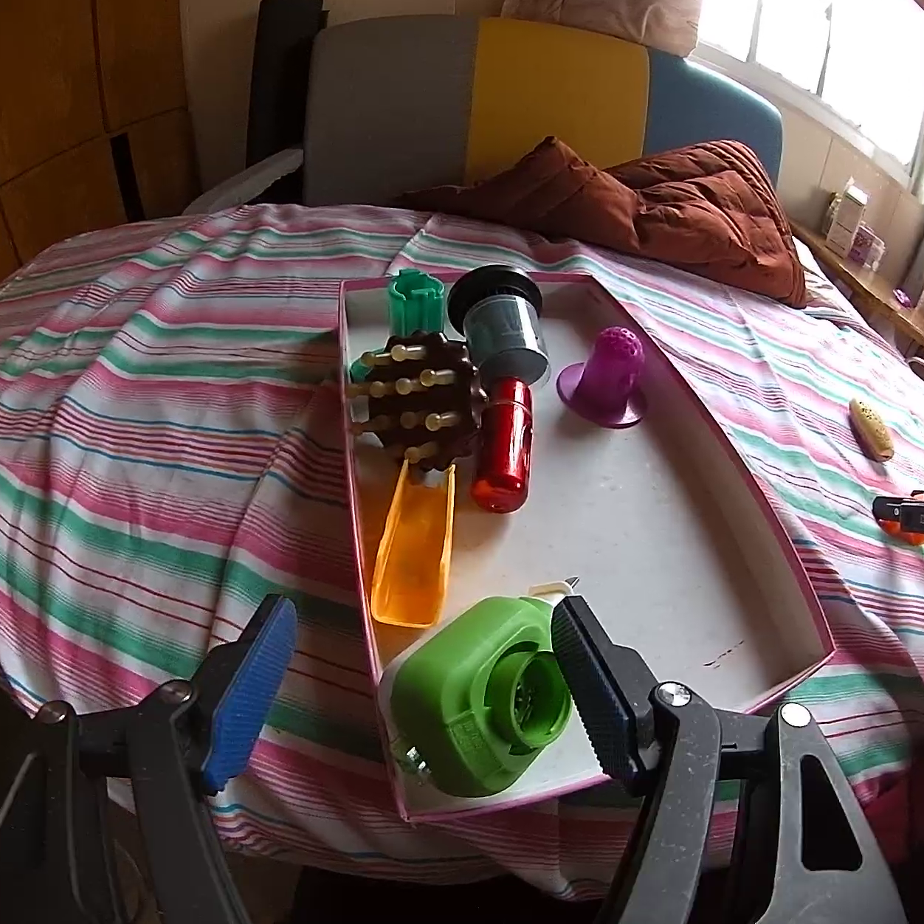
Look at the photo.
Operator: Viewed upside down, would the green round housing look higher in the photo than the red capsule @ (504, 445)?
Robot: Yes
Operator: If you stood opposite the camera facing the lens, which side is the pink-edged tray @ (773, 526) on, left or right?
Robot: Left
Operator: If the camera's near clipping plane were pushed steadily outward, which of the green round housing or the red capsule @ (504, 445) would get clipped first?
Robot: The green round housing
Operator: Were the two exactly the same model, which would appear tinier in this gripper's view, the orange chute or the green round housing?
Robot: The orange chute
